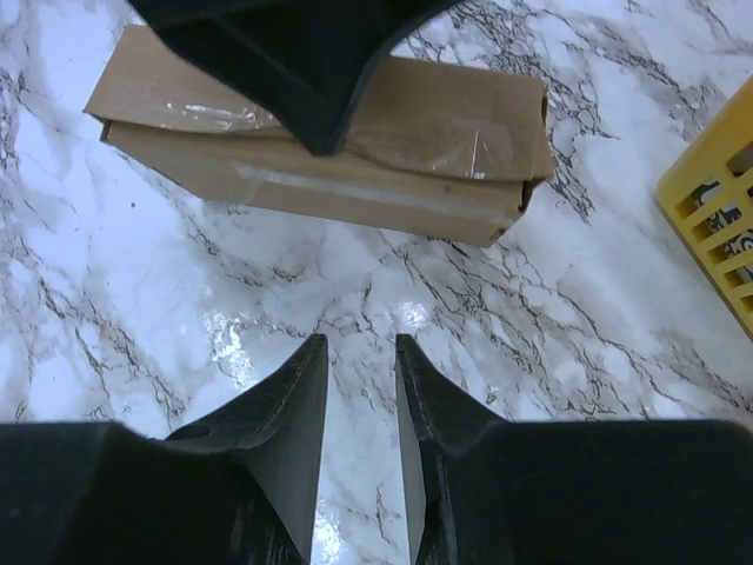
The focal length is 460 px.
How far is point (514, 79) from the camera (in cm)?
17.6
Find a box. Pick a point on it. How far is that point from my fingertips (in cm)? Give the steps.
Where the fingertips would meet: pixel (360, 346), depth ≈ 14.9 cm
Box: pixel (445, 155), depth ≈ 17.5 cm
Forward = object depth - fingertip depth = 17.5 - 14.9 = 2.6 cm
Right of the fingertips ≈ 3.1 cm
Down from the fingertips ≈ -6.9 cm
Distance = sqrt(forward^2 + right^2 + down^2) = sqrt(2.6^2 + 3.1^2 + (-6.9)^2) = 8.0 cm
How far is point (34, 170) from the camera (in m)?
0.301
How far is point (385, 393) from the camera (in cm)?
25.9
